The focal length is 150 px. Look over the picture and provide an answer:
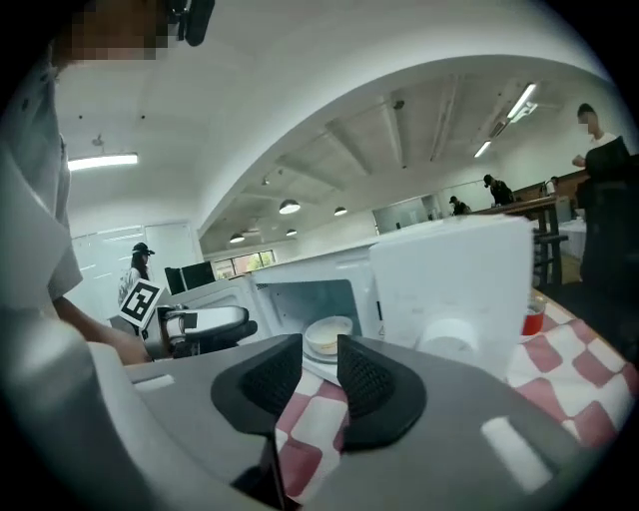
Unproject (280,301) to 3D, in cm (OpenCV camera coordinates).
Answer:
(-11.3, 12.4, 40.5)

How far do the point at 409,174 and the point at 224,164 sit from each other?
5.240 m

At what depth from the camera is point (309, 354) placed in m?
0.284

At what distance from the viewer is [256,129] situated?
1.305 meters

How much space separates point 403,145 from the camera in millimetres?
3250

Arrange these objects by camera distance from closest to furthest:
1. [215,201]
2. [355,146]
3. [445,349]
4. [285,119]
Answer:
[445,349] < [285,119] < [215,201] < [355,146]

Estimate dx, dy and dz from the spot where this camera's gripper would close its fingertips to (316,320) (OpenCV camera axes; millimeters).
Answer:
(-7, 143, 339)

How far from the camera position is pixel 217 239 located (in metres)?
4.641

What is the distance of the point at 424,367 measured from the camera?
0.169 ft

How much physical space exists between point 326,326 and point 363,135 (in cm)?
419.9

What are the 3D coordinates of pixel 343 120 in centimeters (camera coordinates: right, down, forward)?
(48.5, -284.2, 245.2)

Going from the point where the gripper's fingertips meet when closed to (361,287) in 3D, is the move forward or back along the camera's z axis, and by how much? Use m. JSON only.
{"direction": "forward", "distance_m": 0.043}

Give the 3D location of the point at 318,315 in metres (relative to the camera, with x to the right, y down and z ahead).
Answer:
(-0.008, 0.191, 0.473)

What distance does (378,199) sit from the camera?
15.991 feet

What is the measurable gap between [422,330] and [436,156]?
20.246 feet

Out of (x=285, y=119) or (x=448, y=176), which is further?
(x=448, y=176)

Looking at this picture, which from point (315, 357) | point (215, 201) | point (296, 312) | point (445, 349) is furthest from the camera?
point (215, 201)

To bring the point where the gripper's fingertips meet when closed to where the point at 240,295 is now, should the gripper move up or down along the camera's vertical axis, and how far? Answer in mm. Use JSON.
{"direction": "down", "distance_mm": 41}

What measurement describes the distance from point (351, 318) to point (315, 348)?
167 mm

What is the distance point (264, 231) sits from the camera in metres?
5.501

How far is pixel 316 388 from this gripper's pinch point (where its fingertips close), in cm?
24.6

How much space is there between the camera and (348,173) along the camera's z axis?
454.9 cm

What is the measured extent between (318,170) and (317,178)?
0.239 meters

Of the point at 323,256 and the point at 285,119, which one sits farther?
the point at 285,119

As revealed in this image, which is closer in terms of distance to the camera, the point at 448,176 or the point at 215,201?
the point at 215,201

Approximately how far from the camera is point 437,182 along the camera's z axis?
3884 mm

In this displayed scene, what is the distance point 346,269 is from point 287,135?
1.596 meters
